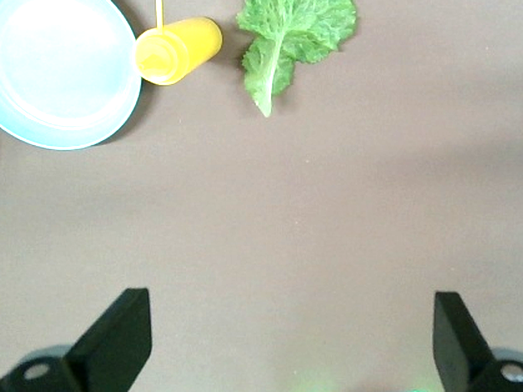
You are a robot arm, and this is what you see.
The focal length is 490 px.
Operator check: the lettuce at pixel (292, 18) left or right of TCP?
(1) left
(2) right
1
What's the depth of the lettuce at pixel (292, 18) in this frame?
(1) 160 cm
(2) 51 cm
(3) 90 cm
2
